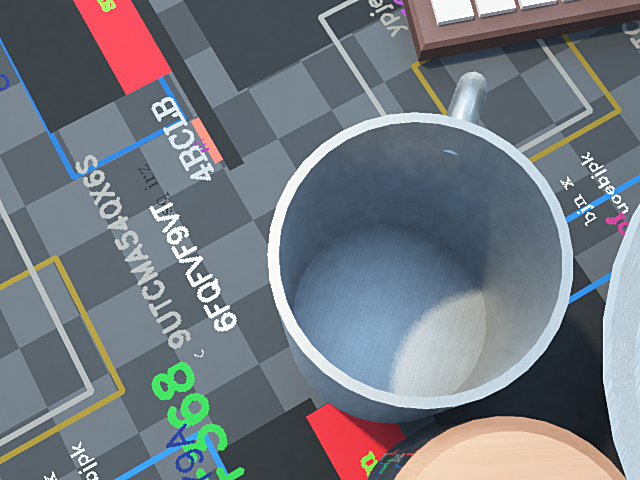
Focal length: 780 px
Pixel (351, 464) lies at a distance from the mug @ (418, 263) of about 9 cm.
The distance from the camera to the mug @ (418, 263) is 33 cm.
The z-distance from the camera to pixel (540, 45) is 36 cm.
In this image, the depth of pixel (391, 190) is roughly 29 cm.
Comparing how far pixel (550, 263) and pixel (351, 464) are from the camera, the nearer is pixel (550, 263).
From where the picture was taken, pixel (383, 202) is about 30 cm away.
Taking depth into account, pixel (619, 167) and pixel (434, 272) are 10 cm apart.
